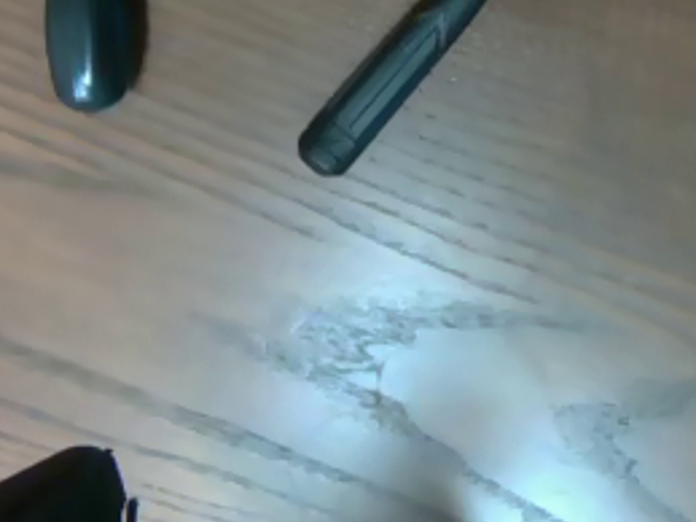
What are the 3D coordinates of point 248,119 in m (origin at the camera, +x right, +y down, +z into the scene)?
(-0.029, -0.043, 0.277)

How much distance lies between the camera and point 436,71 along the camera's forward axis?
0.857 feet

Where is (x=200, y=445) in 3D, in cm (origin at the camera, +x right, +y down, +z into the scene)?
(-4.6, 6.0, 31.2)

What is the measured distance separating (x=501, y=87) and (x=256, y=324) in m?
0.11

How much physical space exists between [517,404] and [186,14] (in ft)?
0.52

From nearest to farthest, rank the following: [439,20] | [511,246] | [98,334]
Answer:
[439,20] → [511,246] → [98,334]

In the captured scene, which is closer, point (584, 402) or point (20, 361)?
point (584, 402)

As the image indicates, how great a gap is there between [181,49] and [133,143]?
0.109ft

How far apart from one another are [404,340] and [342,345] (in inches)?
0.79

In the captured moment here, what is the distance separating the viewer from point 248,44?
0.889ft

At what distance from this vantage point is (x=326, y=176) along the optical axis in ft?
0.89

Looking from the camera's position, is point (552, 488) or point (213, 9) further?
point (552, 488)

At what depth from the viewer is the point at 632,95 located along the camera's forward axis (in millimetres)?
250

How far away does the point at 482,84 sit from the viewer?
0.26 metres

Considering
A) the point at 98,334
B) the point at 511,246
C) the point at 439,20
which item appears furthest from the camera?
the point at 98,334

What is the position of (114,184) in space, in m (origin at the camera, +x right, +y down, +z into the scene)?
(-0.070, -0.024, 0.292)

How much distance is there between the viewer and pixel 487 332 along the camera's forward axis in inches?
11.03

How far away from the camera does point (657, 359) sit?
271 mm

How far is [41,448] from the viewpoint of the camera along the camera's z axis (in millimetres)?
323

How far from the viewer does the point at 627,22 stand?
0.24 meters

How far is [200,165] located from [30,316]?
0.08 meters

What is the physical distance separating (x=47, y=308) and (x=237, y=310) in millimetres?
61
